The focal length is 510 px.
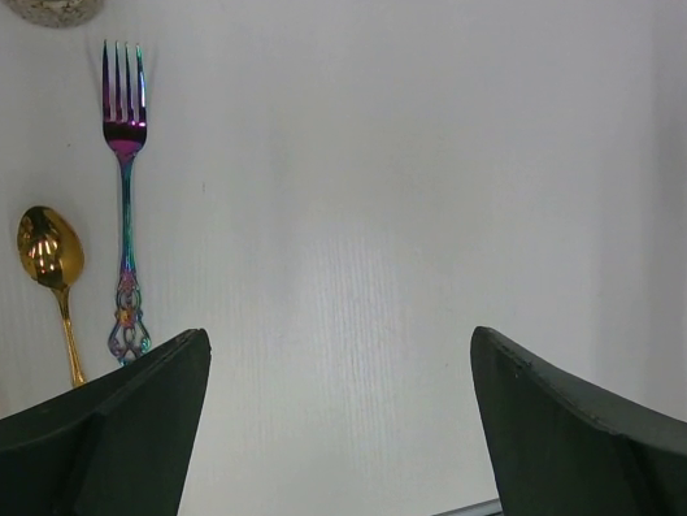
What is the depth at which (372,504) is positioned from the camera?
1.278 ft

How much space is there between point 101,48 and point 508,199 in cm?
32.3

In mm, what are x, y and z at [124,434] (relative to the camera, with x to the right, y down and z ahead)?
(-40, 32, 90)

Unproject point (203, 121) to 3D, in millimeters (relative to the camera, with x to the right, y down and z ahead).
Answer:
(-95, -92, 343)

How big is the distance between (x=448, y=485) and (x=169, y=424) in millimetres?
360

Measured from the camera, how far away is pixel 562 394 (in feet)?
0.304

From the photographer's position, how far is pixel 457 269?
0.413 m

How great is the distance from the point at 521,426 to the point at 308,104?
0.307 metres

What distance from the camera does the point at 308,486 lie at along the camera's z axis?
0.371m

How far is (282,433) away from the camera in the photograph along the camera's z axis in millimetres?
364

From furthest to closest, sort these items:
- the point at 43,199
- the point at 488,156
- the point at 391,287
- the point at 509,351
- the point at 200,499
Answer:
the point at 488,156 > the point at 391,287 > the point at 200,499 > the point at 43,199 > the point at 509,351

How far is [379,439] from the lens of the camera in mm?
392

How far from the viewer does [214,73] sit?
0.346 metres

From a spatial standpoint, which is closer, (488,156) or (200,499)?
(200,499)

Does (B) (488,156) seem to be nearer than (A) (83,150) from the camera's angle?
No

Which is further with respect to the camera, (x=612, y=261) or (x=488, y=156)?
(x=612, y=261)

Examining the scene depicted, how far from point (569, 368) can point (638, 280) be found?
0.114m

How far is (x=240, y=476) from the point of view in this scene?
0.353m

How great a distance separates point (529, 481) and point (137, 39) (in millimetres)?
340

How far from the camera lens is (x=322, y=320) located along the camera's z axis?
1.228ft

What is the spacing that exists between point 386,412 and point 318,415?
0.056 m

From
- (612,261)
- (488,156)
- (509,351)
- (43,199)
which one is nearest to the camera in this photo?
(509,351)

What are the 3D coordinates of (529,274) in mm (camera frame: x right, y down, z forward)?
(159, 15, 437)
